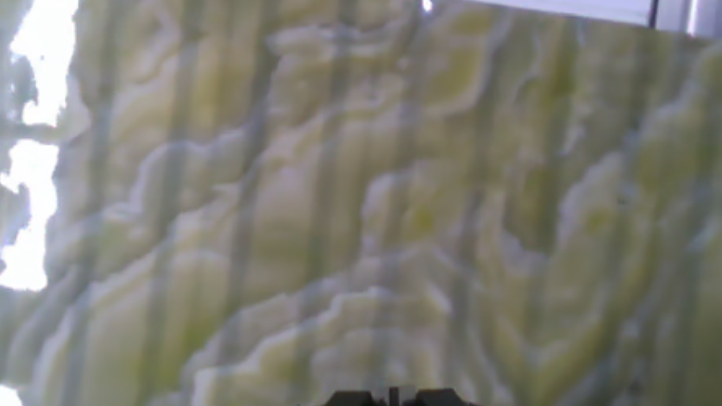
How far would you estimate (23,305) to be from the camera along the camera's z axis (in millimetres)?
397

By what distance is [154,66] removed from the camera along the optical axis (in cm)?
38.8

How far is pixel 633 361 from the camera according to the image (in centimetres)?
37.7

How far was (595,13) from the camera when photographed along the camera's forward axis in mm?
373

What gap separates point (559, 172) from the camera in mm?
377

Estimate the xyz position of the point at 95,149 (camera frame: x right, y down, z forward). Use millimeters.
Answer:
(-137, -28, 392)

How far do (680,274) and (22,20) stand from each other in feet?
1.196

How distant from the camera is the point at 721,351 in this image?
0.374 metres

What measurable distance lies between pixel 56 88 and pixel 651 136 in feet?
1.012

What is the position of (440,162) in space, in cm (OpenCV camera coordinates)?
(4.2, -2.1, 38.0)

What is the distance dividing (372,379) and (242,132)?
145 millimetres

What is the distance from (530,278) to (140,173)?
0.688ft

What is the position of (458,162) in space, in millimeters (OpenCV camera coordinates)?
(51, -21, 380)

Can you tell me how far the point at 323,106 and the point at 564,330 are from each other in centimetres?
17.1

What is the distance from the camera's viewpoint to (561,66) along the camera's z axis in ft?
1.230

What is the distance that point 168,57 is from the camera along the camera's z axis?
38.8 cm

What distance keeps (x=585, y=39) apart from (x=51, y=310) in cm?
31.1

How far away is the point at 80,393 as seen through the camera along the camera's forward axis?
1.300 feet
